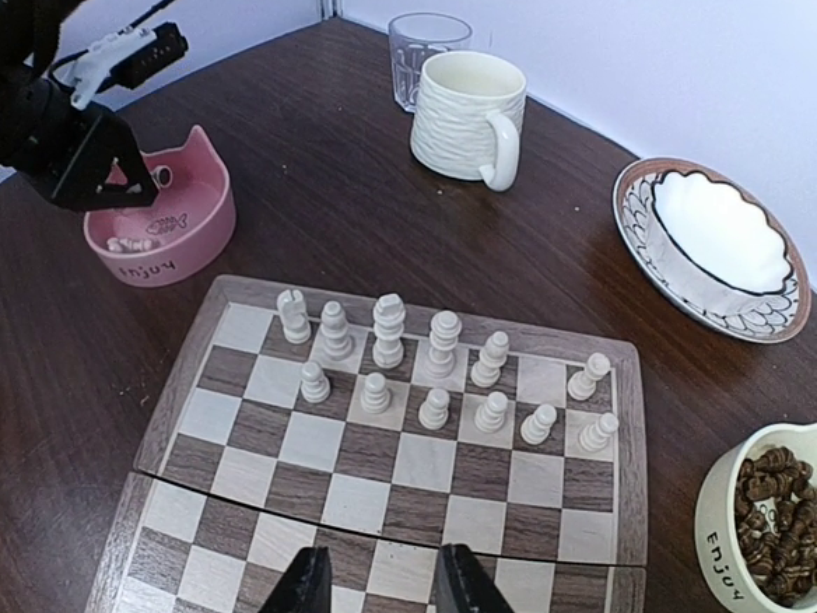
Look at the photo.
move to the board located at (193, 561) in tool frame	Left by 95 mm, then down by 113 mm, then forward by 77 mm.
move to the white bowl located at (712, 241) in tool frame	Right by 291 mm, then up by 8 mm, then forward by 276 mm.
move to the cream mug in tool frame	Right by 71 mm, then up by 100 mm, then forward by 316 mm.
